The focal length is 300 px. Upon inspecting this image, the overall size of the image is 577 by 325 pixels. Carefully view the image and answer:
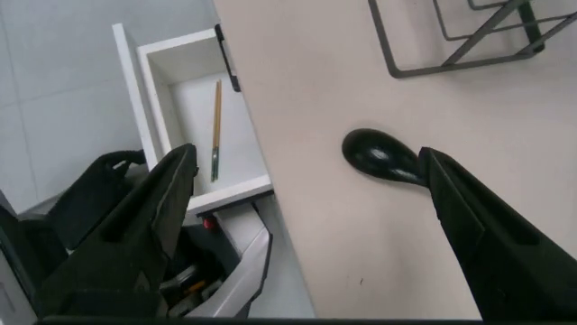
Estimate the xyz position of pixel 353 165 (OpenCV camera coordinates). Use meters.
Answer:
(0.053, 0.003, 0.234)

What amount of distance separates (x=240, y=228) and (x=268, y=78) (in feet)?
1.91

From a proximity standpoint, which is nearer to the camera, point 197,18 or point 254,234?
point 254,234

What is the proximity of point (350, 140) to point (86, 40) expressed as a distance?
124.5 cm

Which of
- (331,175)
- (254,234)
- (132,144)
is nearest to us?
(331,175)

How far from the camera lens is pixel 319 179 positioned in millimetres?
233

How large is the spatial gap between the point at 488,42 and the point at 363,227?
0.22 meters

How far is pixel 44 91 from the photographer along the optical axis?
106.3 cm

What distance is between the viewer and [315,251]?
222 millimetres

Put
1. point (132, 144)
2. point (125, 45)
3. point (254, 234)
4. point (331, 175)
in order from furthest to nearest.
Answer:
point (132, 144) > point (254, 234) > point (125, 45) > point (331, 175)

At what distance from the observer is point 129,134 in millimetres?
1035

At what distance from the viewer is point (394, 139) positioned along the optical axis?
0.769 feet

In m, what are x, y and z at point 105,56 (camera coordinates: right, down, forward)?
(-0.669, -0.390, 1.074)

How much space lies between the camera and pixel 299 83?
24.7 cm

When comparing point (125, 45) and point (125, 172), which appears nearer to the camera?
point (125, 45)

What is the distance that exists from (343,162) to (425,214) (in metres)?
0.08

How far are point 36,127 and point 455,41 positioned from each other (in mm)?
1313

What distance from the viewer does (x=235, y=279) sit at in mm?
752

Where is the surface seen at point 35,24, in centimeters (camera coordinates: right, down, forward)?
(-94.6, -51.7, 109.4)

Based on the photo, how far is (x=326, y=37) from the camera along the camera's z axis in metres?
0.26

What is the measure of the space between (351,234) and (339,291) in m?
0.04

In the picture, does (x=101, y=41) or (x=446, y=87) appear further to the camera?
(x=101, y=41)

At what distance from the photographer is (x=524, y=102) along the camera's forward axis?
0.27m
